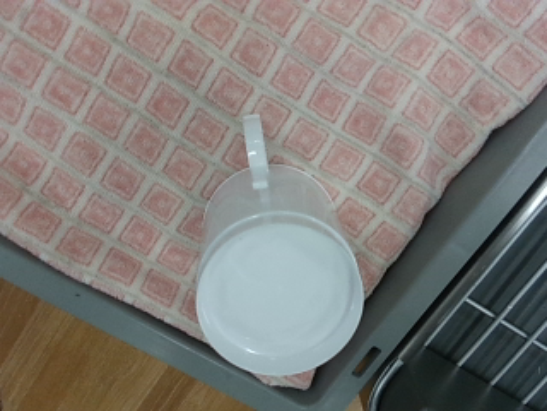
Range to pixel (308,291)? [centimetres] Format: JSON
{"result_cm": 21.0}
How far is pixel (342,242) from where the picture was taken? [centimetres] Format: JSON
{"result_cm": 20.5}
Camera distance of pixel (53,221)? [centimetres] Format: JSON
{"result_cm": 26.3}
So how far away from us is pixel (325,290) in this picture? [centimetres] Format: JSON
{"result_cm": 21.0}
Which of pixel (390,95) and pixel (293,197) is at the front, depth-wise? Format: JSON
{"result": "pixel (293,197)"}
Guess how far pixel (530,249) is from the lens. [centimetres] Format: JSON
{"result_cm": 35.6}
